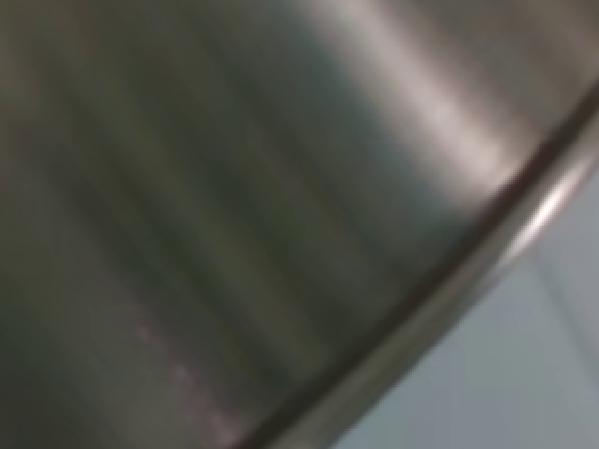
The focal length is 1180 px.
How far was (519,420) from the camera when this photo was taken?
0.713 m

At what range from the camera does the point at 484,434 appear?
2.300ft

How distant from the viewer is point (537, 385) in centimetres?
71.6

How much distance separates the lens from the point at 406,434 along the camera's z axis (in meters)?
0.685

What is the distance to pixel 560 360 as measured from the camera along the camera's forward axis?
0.718 meters
